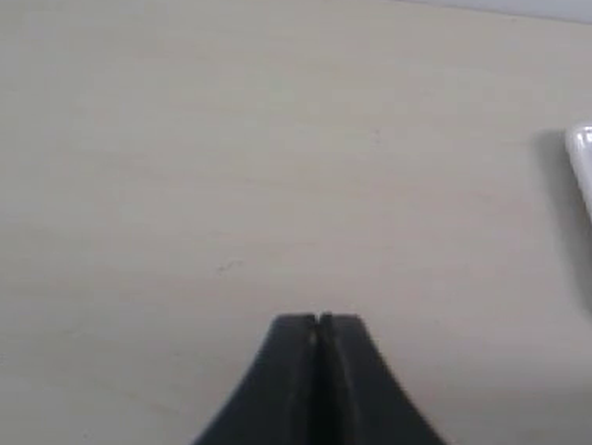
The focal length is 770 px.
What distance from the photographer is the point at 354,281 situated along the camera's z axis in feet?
1.266

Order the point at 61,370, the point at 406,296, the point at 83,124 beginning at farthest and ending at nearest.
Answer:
the point at 83,124 → the point at 406,296 → the point at 61,370

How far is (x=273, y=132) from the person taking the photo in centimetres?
48.1

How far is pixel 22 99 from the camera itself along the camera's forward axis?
47.9cm

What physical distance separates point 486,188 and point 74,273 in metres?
0.241

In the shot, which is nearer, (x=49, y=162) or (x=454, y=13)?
(x=49, y=162)

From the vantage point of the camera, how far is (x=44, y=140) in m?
0.449

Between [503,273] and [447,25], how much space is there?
30.1 centimetres

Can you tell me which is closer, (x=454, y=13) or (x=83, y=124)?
(x=83, y=124)

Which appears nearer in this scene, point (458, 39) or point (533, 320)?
point (533, 320)

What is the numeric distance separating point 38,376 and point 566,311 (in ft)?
0.814

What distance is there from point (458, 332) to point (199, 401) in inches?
4.96

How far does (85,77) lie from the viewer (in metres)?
0.506

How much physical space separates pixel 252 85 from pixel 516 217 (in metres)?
0.198

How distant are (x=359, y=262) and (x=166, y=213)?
105 mm

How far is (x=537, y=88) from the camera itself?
0.567 meters

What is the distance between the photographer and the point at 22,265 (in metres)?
0.371

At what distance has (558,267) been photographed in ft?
1.353

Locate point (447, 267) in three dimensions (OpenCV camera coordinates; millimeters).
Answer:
(79, 23, 403)

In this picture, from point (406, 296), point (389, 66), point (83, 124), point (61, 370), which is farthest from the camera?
point (389, 66)

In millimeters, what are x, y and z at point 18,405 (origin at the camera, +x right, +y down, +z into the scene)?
(-109, 71, 313)

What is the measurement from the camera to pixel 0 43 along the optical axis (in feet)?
1.732

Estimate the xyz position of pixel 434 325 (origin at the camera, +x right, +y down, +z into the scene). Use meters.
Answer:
(0.066, 0.049, 0.369)
